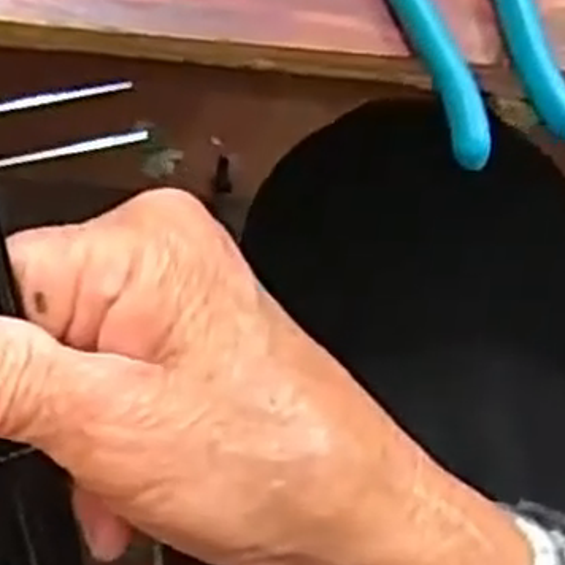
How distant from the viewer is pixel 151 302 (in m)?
0.224

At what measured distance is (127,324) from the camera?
0.227 meters

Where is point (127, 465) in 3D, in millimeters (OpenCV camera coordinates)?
(-30, 36, 212)

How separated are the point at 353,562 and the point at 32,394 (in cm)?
7.6

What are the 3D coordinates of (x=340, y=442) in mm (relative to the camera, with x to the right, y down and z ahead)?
(12, 33, 225)

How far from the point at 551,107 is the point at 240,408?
0.486 feet

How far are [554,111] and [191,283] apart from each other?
0.458 feet

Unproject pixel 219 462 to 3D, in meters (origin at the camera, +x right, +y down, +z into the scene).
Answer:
(-0.013, 0.036, 0.216)

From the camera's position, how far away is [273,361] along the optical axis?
225 mm

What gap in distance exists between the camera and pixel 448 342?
1.518 feet

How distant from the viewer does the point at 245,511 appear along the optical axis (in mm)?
217

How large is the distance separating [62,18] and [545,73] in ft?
0.457

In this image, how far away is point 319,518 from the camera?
0.224m

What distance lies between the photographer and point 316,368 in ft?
0.752

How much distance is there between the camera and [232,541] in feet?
0.723

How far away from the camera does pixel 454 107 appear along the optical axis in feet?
1.033
